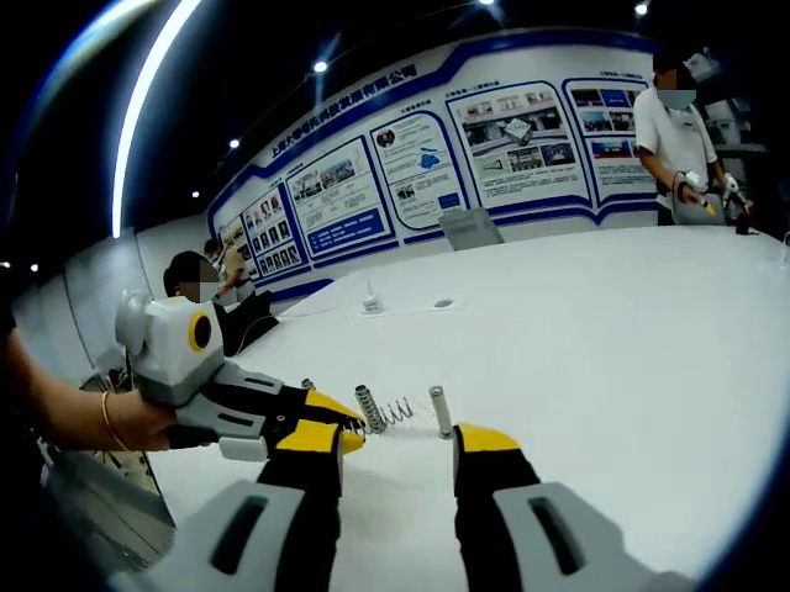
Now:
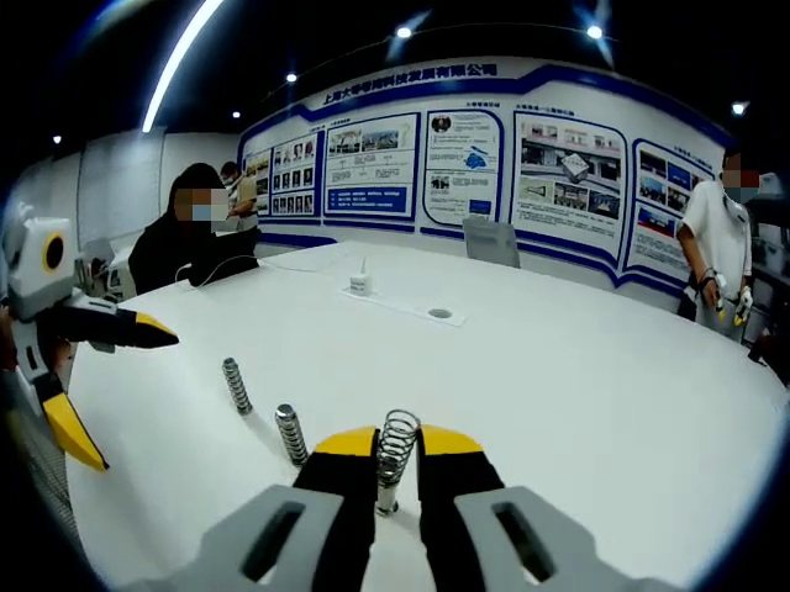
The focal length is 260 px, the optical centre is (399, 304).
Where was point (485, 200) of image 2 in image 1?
[451, 193]
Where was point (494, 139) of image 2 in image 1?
[438, 135]
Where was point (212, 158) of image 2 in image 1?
[190, 242]
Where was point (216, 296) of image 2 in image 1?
[256, 356]
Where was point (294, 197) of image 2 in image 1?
[278, 253]
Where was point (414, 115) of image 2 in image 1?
[358, 139]
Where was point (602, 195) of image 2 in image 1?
[553, 146]
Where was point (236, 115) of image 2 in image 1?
[195, 195]
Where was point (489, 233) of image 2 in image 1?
[466, 222]
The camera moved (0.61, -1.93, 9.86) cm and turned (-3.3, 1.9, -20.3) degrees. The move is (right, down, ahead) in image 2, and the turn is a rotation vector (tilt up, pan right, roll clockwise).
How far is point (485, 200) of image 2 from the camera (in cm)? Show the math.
In image 1: (451, 193)
Lens distortion: too large to triangulate
Estimated depth: about 191.2 cm
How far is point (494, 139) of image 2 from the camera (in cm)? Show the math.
In image 1: (438, 135)
Lens distortion: too large to triangulate
Estimated depth: about 168.4 cm
